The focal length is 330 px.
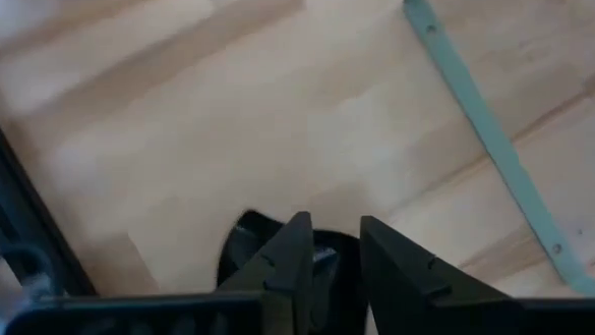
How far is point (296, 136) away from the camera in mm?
210

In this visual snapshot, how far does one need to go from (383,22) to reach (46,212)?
0.243 m

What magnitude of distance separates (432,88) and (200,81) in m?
0.148

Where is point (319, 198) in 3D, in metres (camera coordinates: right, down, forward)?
(0.015, 0.020, 0.212)

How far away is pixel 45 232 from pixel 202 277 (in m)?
0.098

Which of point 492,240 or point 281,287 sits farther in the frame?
point 492,240

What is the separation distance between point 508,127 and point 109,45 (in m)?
0.261

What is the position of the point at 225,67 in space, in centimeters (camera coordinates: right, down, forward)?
(-4.5, -6.2, 20.9)

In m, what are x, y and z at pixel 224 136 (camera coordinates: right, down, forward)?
(-0.046, -0.019, 0.210)

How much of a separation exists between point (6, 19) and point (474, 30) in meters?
0.292

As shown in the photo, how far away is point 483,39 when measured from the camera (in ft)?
0.689

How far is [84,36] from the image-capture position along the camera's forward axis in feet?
0.680

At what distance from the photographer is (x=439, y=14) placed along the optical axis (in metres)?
0.209

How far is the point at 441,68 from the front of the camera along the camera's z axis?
210 mm

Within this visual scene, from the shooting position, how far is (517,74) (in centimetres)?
21.1

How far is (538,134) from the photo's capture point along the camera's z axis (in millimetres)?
212

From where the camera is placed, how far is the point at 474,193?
0.213m

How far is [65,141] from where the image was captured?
0.209 m

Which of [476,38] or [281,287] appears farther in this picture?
[476,38]

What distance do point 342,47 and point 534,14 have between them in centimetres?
13.0
